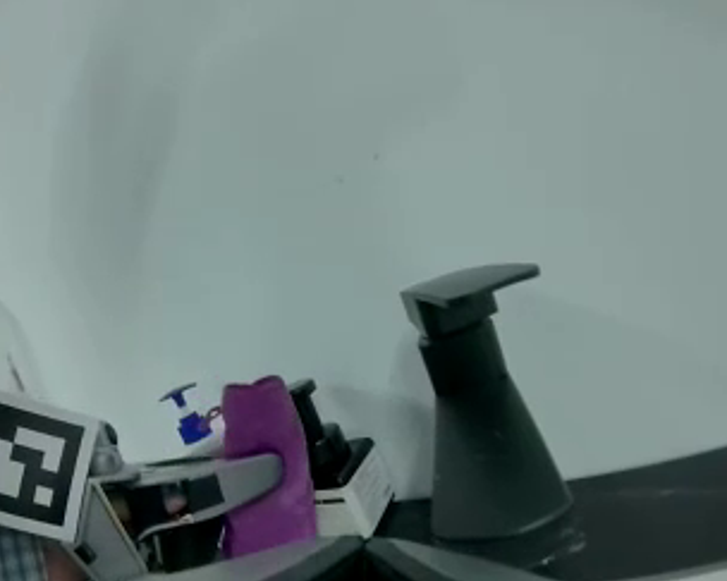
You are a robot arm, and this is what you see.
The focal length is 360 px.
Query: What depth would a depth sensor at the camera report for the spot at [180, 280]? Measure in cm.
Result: 36.0 centimeters
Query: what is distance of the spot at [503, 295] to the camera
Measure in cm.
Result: 24.3 centimeters
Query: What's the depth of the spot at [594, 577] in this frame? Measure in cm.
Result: 14.7 centimeters
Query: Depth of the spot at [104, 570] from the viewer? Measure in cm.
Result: 12.4 centimeters
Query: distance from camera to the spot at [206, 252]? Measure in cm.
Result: 34.0 centimeters
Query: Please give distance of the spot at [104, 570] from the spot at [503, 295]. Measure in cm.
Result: 29.2 centimeters
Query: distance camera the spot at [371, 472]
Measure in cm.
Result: 28.2 centimeters
